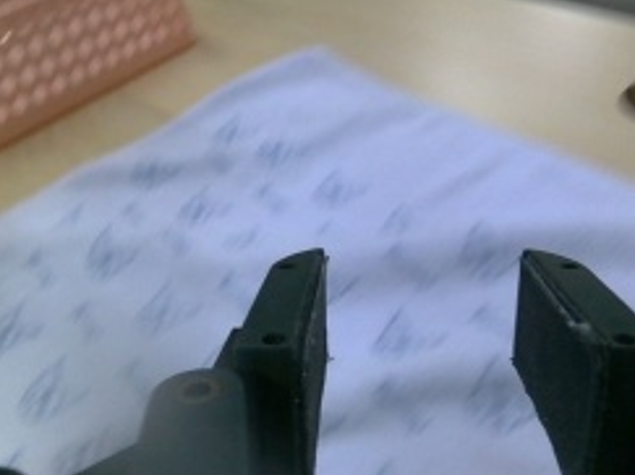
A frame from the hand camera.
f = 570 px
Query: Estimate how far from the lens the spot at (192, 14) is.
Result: Around 545 millimetres.
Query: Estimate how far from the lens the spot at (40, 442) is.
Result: Around 247 millimetres.
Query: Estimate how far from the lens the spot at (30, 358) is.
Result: Around 282 millimetres.
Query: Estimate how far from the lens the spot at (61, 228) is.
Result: Around 351 millimetres.
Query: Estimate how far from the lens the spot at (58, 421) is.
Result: Around 252 millimetres.
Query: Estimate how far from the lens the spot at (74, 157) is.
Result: Around 404 millimetres.
